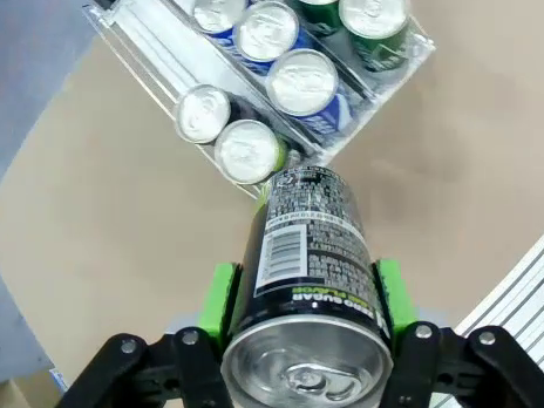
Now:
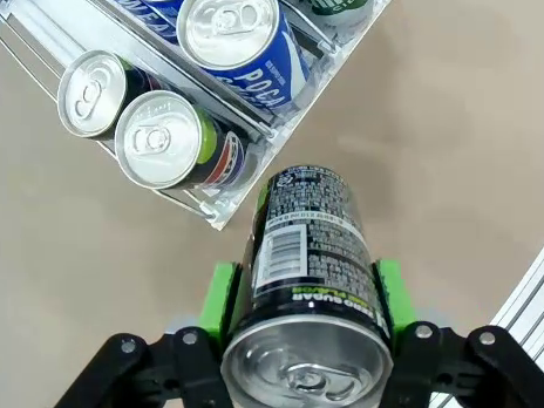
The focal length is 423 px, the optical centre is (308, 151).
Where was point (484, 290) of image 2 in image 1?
[467, 290]
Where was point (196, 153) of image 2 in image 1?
[272, 164]
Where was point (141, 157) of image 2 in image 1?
[234, 162]
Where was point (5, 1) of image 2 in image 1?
[110, 10]
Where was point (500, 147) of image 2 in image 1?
[493, 183]
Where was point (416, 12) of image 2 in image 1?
[443, 71]
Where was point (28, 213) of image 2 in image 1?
[120, 187]
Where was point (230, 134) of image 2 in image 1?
[293, 151]
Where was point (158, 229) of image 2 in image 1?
[228, 211]
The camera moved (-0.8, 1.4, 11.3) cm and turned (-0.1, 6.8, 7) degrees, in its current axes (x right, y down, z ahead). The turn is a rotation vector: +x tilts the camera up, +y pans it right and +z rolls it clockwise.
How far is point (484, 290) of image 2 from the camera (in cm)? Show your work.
Match in image 1: (467, 290)
Lens distortion: too large to triangulate
Depth by eye ≈ 30.2 cm
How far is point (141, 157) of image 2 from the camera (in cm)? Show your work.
Match in image 1: (234, 162)
Lens distortion: too large to triangulate
Depth by eye ≈ 21.4 cm
